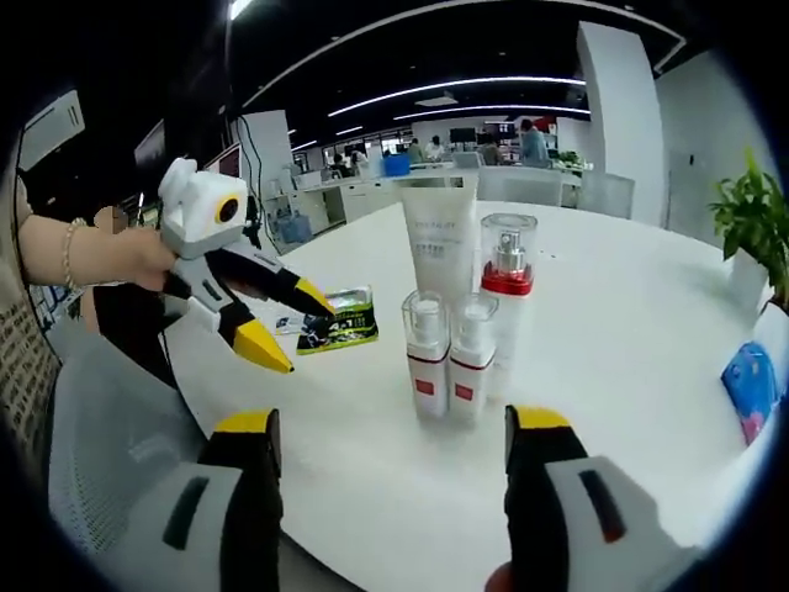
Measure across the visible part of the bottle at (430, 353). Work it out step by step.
Real size ≈ 2.8 cm
Edge pixels: (408, 356), (447, 352)
Size in the image = √((447 - 408)² + (356 - 352)²) = 39 px
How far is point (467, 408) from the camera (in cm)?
18.5
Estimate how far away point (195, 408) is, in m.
0.24
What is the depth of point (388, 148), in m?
5.39
